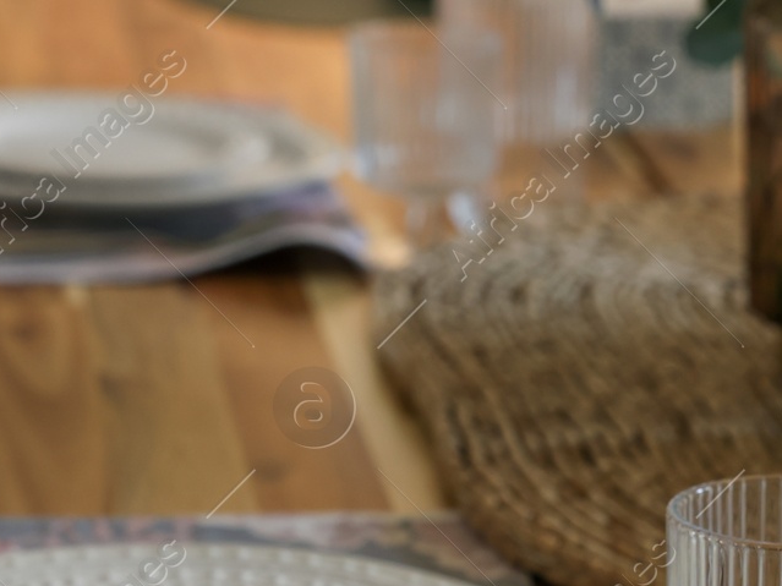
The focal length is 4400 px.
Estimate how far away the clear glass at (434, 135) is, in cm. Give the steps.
Edge pixels: (424, 26), (424, 245)
Actual size ≈ 11.4 cm
Apparent size = 245 - 26 = 219 px
Depth = focal length × actual size / apparent size = 4400 × 11.4 / 219 = 229.0 cm
